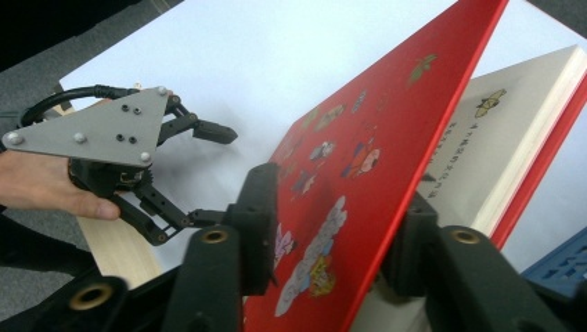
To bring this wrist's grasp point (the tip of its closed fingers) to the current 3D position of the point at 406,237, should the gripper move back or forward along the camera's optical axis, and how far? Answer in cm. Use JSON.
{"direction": "back", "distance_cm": 4.1}

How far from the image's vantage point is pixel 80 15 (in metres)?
1.13

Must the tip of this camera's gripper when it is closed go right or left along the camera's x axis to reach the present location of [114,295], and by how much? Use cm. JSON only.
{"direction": "left", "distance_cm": 4.2}

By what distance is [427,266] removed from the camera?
0.07 m

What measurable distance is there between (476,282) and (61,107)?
1.621ft

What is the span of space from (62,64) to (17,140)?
140.3 centimetres

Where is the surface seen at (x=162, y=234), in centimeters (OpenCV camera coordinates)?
(-10.4, 5.4, 23.9)

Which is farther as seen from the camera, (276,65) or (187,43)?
(187,43)

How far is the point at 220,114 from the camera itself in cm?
34.5

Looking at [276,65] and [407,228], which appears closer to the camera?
[407,228]

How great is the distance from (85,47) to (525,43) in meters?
1.50

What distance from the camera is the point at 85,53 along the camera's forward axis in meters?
1.24

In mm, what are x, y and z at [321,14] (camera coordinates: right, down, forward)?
(36, -191, 376)

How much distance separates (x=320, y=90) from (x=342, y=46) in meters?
0.07

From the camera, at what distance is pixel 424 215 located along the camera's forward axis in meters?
0.07

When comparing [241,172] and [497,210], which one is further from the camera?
[241,172]

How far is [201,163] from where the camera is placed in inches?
12.85

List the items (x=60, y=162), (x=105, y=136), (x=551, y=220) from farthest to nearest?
(x=551, y=220)
(x=60, y=162)
(x=105, y=136)

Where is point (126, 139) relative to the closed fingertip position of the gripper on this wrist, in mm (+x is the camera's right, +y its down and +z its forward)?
(-116, -24, 80)

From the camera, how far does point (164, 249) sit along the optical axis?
30.0cm

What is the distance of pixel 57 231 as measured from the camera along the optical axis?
1031 millimetres

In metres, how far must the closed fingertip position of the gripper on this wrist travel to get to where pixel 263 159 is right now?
0.21

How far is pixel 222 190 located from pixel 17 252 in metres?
0.32

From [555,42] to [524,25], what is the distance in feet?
0.12

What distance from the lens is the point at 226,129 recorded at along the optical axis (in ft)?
0.98

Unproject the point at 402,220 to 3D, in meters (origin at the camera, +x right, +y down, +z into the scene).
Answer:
(0.026, 0.013, 0.072)

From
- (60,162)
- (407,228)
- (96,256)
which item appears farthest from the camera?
(96,256)
